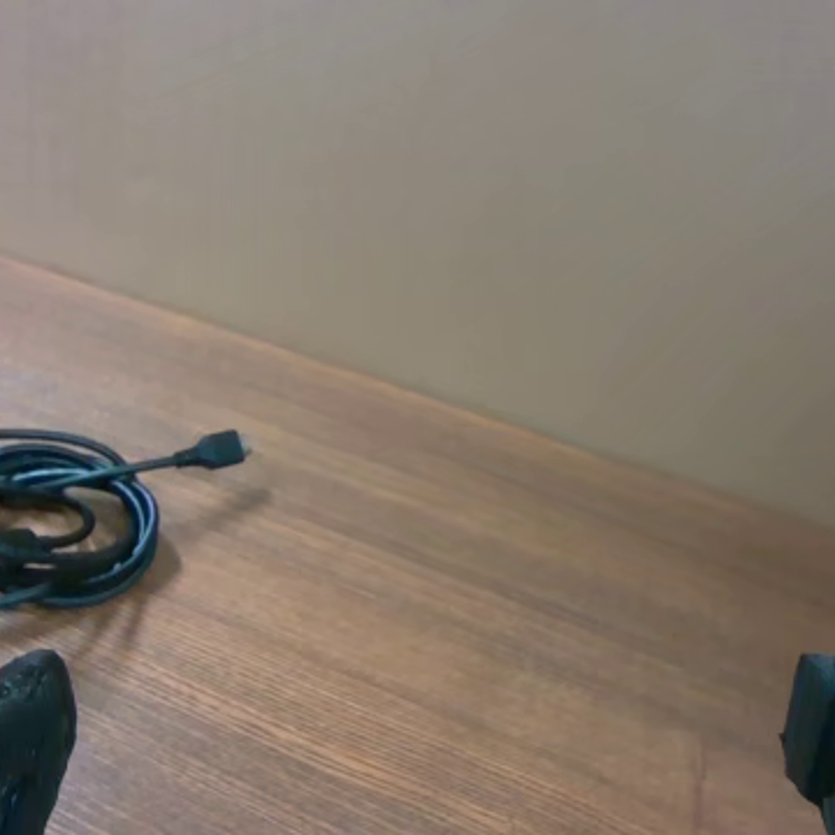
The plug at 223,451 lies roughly 36.1 cm from the fingertips.
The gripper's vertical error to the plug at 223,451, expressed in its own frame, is 12.7 cm down.
